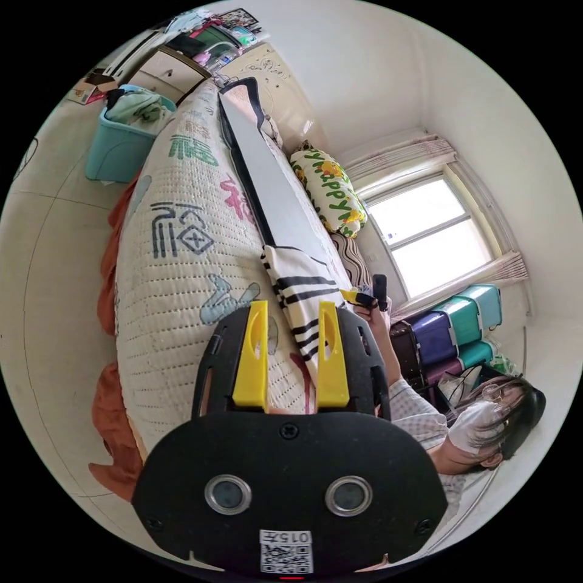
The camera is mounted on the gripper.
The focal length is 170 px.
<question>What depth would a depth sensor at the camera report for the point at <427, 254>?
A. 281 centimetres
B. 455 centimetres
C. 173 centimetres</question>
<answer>C</answer>
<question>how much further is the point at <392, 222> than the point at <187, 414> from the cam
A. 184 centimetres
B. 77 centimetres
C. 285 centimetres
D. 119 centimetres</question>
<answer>A</answer>
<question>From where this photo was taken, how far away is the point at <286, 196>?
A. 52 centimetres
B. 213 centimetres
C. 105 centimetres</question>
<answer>A</answer>
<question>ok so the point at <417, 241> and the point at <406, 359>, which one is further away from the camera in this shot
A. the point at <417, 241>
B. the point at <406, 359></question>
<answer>A</answer>
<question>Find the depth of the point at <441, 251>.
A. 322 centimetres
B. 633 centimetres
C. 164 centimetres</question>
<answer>C</answer>
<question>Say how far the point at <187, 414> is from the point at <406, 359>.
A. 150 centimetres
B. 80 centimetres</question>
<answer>A</answer>
